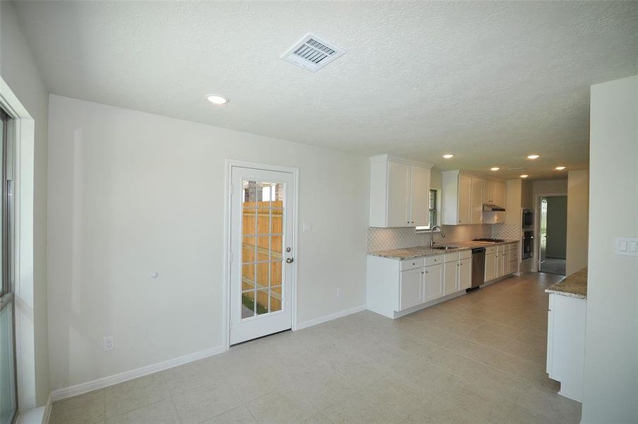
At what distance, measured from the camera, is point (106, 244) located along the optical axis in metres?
2.51

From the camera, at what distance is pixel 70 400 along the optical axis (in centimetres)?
231

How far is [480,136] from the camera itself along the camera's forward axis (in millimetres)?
3285

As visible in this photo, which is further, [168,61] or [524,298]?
[524,298]

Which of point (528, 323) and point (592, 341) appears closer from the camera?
point (592, 341)

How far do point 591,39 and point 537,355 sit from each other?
3.11m

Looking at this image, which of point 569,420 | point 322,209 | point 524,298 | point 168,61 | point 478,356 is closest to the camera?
point 168,61

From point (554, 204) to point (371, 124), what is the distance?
11.0 meters

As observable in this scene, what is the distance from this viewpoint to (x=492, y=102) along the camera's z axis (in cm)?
231

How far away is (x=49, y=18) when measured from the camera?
1359 mm

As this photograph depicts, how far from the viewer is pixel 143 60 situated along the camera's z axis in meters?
1.72

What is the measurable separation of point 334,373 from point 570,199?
6291 millimetres

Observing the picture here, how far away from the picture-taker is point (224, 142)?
3137mm

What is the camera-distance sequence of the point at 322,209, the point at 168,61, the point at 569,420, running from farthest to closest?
1. the point at 322,209
2. the point at 569,420
3. the point at 168,61

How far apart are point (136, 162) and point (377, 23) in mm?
2384

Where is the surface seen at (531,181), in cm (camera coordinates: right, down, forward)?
(557, -80, 751)

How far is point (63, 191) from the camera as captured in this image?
7.63ft

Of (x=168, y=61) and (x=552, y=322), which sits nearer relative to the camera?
(x=168, y=61)

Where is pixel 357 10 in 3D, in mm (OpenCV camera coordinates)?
(172, -895, 1279)

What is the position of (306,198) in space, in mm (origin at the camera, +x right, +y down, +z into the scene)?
(-165, -184, 3844)

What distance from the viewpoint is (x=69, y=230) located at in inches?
92.7

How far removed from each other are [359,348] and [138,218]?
268 centimetres

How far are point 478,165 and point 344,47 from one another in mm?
4522
